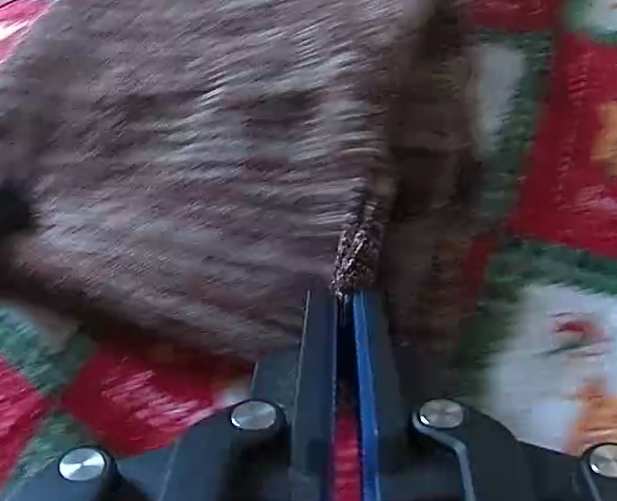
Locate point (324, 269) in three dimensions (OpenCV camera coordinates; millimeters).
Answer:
(4, 4, 127)

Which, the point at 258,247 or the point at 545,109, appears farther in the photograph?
the point at 545,109

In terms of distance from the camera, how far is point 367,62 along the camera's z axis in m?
0.143

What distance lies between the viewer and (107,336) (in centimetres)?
15.4

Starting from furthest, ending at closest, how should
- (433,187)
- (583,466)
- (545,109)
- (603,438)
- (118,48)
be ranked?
(118,48), (545,109), (433,187), (603,438), (583,466)

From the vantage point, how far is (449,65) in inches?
5.88

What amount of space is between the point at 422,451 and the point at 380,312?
3.6 cm

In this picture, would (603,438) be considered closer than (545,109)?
Yes

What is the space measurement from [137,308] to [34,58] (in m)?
0.127

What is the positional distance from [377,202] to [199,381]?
2.55 inches

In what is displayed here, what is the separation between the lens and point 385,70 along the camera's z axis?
0.453ft

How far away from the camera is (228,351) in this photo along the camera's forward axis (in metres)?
0.133

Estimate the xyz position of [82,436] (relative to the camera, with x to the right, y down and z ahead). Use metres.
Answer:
(-0.062, 0.053, 0.138)

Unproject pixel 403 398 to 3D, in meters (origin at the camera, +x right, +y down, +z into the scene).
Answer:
(0.014, 0.023, 0.083)

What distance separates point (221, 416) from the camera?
0.260ft

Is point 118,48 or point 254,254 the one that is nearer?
point 254,254

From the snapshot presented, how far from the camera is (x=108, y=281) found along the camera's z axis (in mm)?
147

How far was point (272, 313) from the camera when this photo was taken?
5.08 inches

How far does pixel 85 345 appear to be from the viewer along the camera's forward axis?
0.154 meters

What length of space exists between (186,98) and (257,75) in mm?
25

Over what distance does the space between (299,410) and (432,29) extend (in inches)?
4.51

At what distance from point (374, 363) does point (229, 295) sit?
0.053 metres

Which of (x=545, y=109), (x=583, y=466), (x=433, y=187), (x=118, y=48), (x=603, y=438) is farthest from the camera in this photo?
(x=118, y=48)
